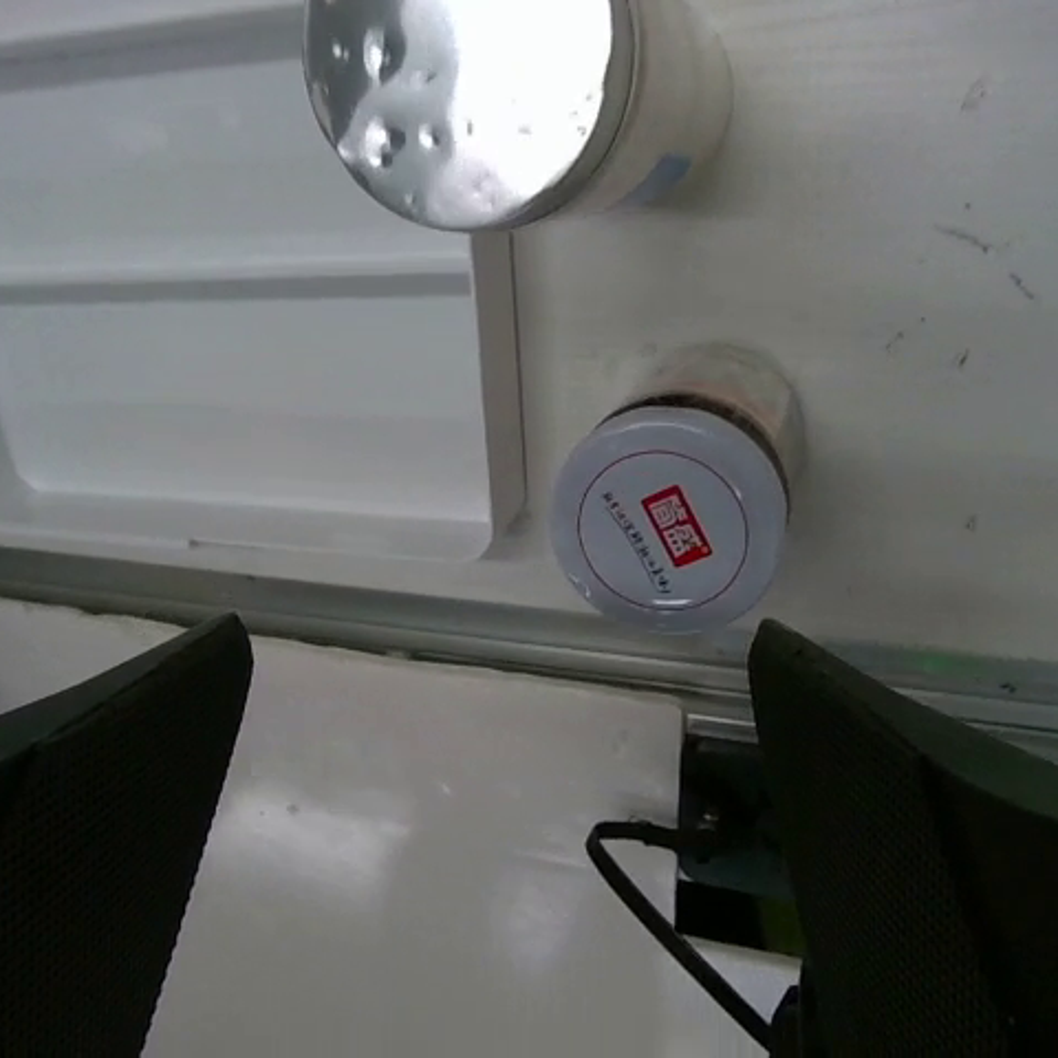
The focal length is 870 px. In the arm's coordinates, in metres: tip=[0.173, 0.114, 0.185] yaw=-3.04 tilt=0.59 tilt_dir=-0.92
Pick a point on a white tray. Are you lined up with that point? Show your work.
White tray: pixel (164, 336)
Going straight down, the gripper lands at: (617, 490)
Offset right in the image ≈ -0.216 m
Offset up in the image ≈ 0.014 m
Image right, in the arm's axes = (cos(yaw), sin(yaw)) = (cos(-3.04), sin(-3.04)) = (-0.995, -0.101)
Image up, in the arm's axes = (-sin(yaw), cos(yaw)) = (0.101, -0.995)
Move = offset right · image right + offset up · image up = -0.216 · (-0.995, -0.101) + 0.014 · (0.101, -0.995) = (0.216, 0.008) m
Goal = tip + move = (0.173, 0.114) + (0.216, 0.008) = (0.389, 0.122) m
Distance to move = √(0.216² + 0.008²) = 0.216 m
Lined up (within 0.02 m)? 0.216 ≥ 0.02, so no
